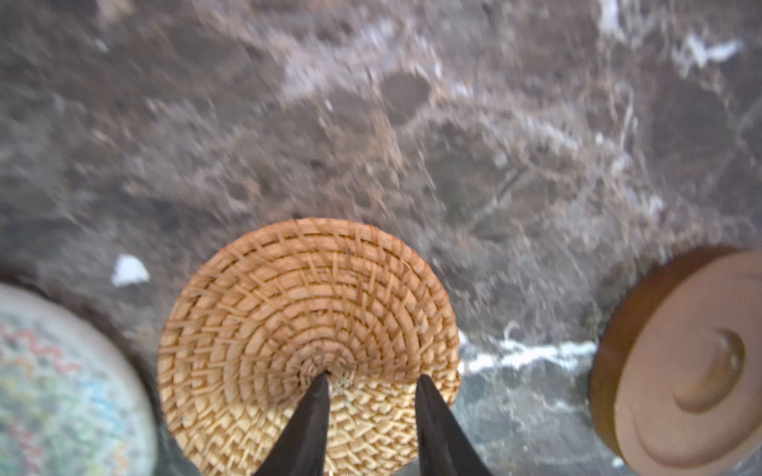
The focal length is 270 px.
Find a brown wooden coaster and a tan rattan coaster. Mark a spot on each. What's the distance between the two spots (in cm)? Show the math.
Brown wooden coaster: at (676, 379), depth ≈ 12.0 cm
Tan rattan coaster: at (316, 296), depth ≈ 9.0 cm
Difference in the image plane ≈ 16.2 cm
Depth difference = 12.0 - 9.0 = 3.0 cm
Straight-line distance = sqrt(difference in the image plane^2 + depth difference^2) = sqrt(16.2^2 + 3.0^2) = 16.5 cm
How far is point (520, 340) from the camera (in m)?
0.112
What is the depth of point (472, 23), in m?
0.086
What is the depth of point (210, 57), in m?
0.077
